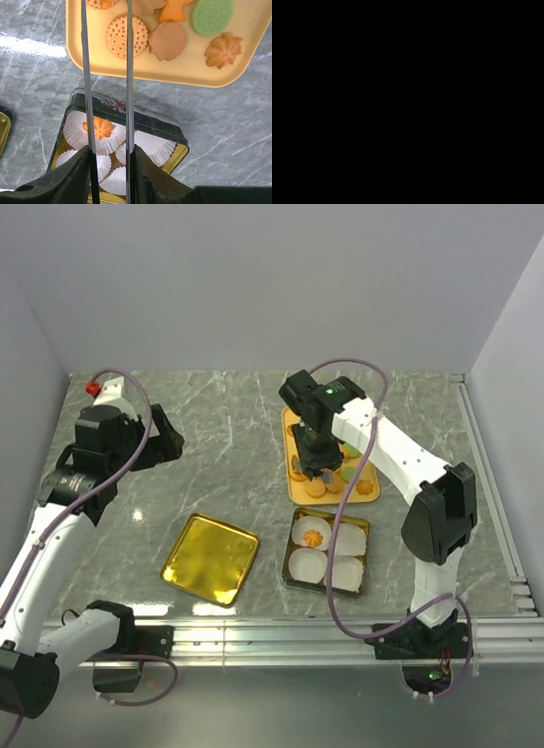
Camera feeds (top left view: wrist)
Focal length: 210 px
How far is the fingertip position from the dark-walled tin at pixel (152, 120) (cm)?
It measures 14.7 cm.
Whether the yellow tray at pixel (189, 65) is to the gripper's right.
Yes
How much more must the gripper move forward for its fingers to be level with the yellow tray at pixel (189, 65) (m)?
0.145 m more.
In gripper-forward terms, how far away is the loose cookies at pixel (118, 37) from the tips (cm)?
That'd be 13.9 cm.
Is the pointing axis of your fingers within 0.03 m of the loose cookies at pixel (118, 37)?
Yes
